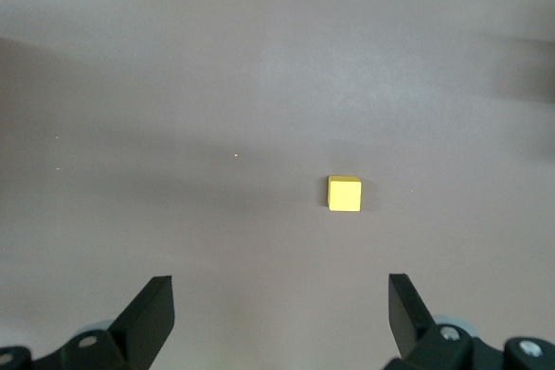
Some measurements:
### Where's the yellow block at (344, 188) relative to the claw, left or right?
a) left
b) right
b)

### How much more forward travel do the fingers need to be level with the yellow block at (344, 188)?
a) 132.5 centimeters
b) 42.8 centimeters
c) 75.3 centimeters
b)

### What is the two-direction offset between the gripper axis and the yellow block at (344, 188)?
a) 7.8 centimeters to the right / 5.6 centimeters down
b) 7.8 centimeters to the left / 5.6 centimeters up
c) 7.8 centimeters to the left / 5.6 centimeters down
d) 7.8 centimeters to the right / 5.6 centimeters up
a)

